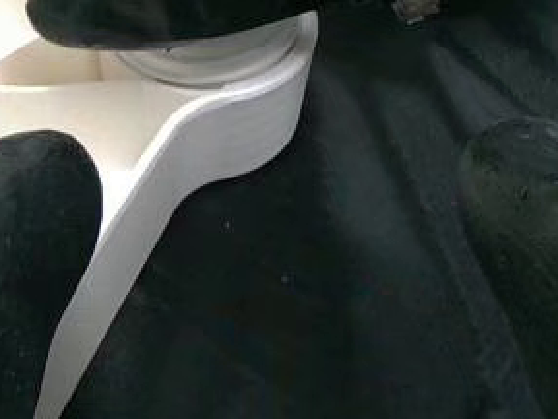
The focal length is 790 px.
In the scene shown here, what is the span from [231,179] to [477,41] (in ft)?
0.244

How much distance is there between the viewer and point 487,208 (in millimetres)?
93

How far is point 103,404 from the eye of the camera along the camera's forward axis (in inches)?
5.69

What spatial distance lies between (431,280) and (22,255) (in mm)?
104

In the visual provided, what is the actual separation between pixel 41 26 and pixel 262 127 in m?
0.050

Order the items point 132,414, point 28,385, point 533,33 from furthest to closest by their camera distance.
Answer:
point 533,33 → point 132,414 → point 28,385

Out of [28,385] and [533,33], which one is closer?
[28,385]

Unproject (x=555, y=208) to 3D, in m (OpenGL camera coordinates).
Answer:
(0.027, 0.000, -0.079)

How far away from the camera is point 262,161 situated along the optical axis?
17.4cm

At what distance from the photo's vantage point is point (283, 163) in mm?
179

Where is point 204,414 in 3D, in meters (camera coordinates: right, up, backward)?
(-0.014, -0.036, -0.145)

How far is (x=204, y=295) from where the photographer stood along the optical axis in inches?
6.27

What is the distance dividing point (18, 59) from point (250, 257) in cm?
6.6

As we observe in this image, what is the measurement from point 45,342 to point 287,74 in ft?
0.296

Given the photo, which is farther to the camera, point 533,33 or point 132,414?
point 533,33

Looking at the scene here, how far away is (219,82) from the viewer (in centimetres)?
15.4

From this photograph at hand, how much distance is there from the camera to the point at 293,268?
163 millimetres

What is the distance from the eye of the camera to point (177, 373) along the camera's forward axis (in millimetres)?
149

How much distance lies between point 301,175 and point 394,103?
3.1 centimetres

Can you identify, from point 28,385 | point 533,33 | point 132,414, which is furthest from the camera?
point 533,33

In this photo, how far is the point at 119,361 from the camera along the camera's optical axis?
150mm

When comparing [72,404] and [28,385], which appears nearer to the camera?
[28,385]

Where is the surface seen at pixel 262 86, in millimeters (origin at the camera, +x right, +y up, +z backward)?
(-3, 25, -156)
